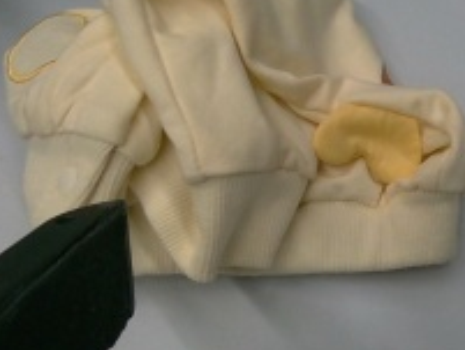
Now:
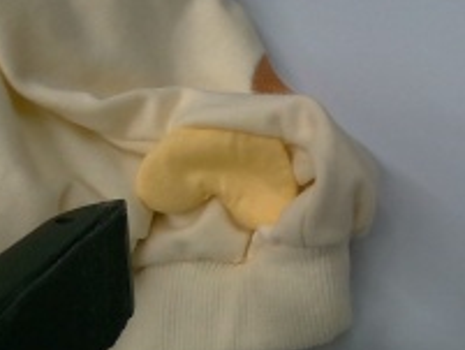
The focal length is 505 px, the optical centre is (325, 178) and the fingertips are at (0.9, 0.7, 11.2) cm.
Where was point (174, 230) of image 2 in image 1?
[332, 177]
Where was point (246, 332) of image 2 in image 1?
[385, 251]
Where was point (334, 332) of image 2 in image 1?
[447, 256]
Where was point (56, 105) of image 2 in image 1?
[268, 78]
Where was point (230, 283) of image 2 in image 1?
[370, 218]
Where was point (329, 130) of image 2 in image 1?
[458, 114]
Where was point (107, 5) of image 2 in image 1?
[294, 13]
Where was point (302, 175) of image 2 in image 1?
[430, 145]
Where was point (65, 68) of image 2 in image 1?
[272, 54]
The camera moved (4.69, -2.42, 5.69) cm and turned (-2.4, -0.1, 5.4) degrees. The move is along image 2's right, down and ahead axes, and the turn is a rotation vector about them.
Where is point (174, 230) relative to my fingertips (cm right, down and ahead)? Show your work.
Same point in image 1: (332, 177)
Lens distortion: small
With the camera's turn undone = (332, 177) rotated by (2.4, 0.1, -5.4) degrees = (332, 155)
Disparity in x = 332 - 174 = 158 px
Pixels from centre = 332 - 325 = 7 px
Depth = (focal length · move right - pixels from centre · move ahead) / disparity = (505 · 4.69 - 7 · 5.69) / 158 = (2368.45 - 39.83) / 158 = 2328.62 / 158 = 14.7 cm
Right of the camera = (x - centre x) · depth / focal length = (174 - 325) · 14.7 / 505 = -4.4 cm
Down from the camera = (y - centre y) · depth / focal length = (230 - 178) · 14.7 / 505 = 1.5 cm
Offset = (right, down, depth) - fingertips = (-4.4, 1.5, 14.7) - (0.9, 0.7, 11.2) = (-5.3, 0.8, 3.5) cm
Between the fingers? no
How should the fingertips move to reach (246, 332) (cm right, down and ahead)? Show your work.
Same point in image 1: (385, 251)
Lens distortion: small
With the camera's turn undone = (385, 251) rotated by (2.4, 0.1, -5.4) degrees = (391, 224)
Disparity in x = 391 - 246 = 145 px
Pixels from centre = 391 - 325 = 66 px
Depth = (focal length · move right - pixels from centre · move ahead) / disparity = (505 · 4.69 - 66 · 5.69) / 145 = (2368.45 - 375.54) / 145 = 1992.91 / 145 = 13.7 cm
Right of the camera = (x - centre x) · depth / focal length = (246 - 325) · 13.7 / 505 = -2.1 cm
Down from the camera = (y - centre y) · depth / focal length = (332 - 178) · 13.7 / 505 = 4.2 cm
Offset = (right, down, depth) - fingertips = (-2.1, 4.2, 13.7) - (0.9, 0.7, 11.2) = (-3.0, 3.5, 2.5) cm
Between the fingers? no
